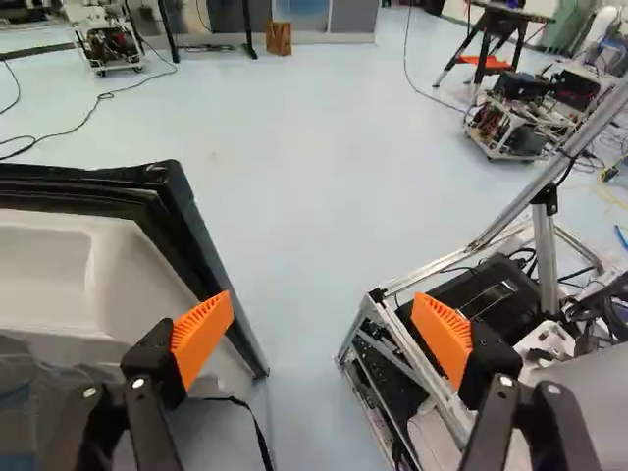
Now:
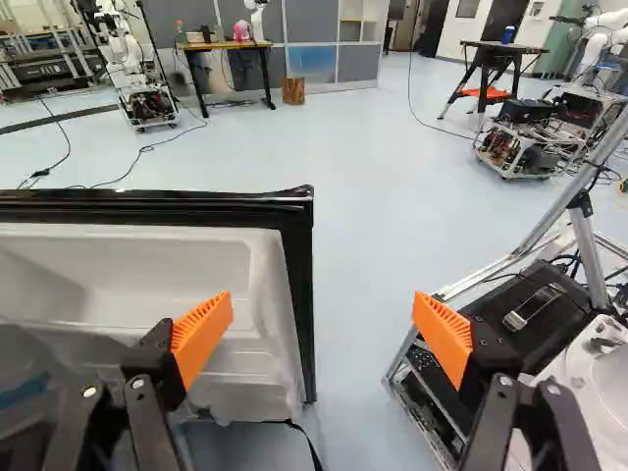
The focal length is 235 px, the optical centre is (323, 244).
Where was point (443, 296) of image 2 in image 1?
[387, 290]
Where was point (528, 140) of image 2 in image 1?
[518, 119]
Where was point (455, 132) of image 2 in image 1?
[449, 104]
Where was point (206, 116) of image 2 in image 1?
[177, 61]
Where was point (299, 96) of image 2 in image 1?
[285, 45]
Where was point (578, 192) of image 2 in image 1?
[545, 187]
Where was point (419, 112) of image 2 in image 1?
[414, 77]
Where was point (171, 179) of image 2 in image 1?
[131, 133]
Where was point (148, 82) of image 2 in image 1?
[108, 17]
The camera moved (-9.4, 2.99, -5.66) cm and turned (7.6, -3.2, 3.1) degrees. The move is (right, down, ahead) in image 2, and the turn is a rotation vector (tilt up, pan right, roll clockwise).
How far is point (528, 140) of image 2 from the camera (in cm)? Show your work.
Same point in image 1: (518, 119)
Lens distortion: small
Corrected for the turn = (518, 119) rotated by (-7.6, 3.2, -3.1) degrees = (522, 142)
Disparity in x = 522 - 528 = -6 px, too small to triangulate
Depth ≈ 165.9 cm
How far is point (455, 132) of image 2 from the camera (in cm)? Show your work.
Same point in image 1: (449, 104)
Lens distortion: small
Corrected for the turn = (449, 104) rotated by (-7.6, 3.2, -3.1) degrees = (450, 133)
Disparity in x = 450 - 455 = -5 px, too small to triangulate
Depth ≈ 263.8 cm
